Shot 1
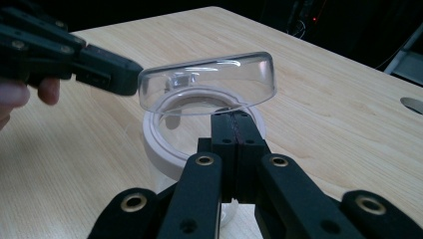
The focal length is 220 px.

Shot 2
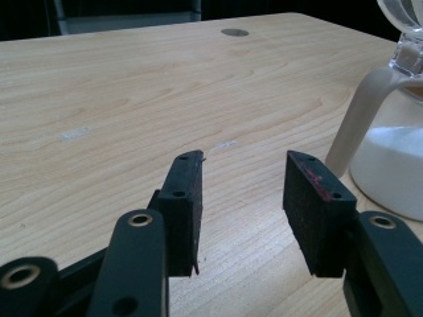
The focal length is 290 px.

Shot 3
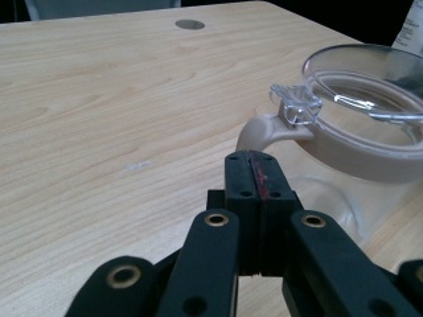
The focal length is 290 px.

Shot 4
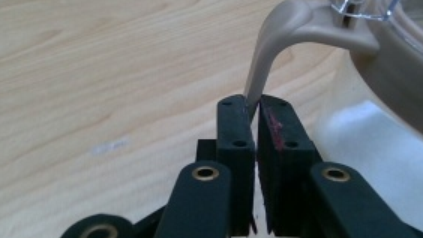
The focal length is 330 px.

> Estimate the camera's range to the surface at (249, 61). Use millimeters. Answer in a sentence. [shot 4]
The surface at (249, 61) lies at roughly 216 mm from the camera.
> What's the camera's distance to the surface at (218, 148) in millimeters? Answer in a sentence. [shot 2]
From where the picture was taken, the surface at (218, 148) is about 235 mm away.
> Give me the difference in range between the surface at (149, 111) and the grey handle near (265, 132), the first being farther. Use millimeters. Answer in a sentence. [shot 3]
Along the optical axis, the surface at (149, 111) lies beyond the grey handle near (265, 132) by 170 mm.
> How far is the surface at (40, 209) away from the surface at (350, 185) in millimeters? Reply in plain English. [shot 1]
Straight-line distance, the surface at (40, 209) to the surface at (350, 185): 291 mm.
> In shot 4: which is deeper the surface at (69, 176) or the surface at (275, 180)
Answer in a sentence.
From the camera's viewpoint, the farther of the surface at (69, 176) and the surface at (275, 180) is the surface at (69, 176).
